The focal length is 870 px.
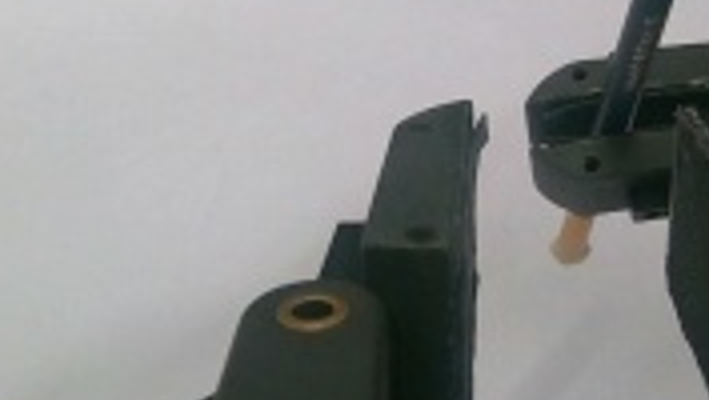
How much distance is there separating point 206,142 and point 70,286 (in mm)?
76

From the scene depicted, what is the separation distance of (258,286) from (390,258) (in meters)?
0.20

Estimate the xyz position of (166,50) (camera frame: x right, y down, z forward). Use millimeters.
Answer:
(-73, -60, 357)

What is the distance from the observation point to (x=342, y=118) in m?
0.34

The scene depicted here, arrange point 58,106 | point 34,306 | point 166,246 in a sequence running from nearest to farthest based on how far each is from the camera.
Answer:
1. point 34,306
2. point 166,246
3. point 58,106

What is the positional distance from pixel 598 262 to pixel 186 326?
5.69 inches

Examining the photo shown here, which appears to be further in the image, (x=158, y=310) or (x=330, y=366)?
(x=158, y=310)

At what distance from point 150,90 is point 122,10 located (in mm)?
54

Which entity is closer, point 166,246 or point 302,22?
point 166,246

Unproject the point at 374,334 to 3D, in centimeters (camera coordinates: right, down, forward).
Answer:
(0.2, 1.1, 7.0)

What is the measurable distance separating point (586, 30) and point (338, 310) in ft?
1.26

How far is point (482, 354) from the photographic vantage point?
27.2 cm

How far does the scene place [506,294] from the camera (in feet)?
0.96

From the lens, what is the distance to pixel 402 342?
79mm

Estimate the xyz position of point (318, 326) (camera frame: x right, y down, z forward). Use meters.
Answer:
(-0.003, 0.010, 0.072)

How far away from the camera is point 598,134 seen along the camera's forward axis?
0.521 feet

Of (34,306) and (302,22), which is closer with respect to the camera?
(34,306)

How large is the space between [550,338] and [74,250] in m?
0.15

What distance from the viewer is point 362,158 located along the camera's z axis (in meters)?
0.33

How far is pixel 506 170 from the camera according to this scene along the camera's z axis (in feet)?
1.10

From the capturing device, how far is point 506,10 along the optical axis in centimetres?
42.5

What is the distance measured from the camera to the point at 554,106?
16.1 centimetres

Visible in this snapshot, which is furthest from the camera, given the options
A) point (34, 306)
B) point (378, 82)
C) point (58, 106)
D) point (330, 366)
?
point (378, 82)
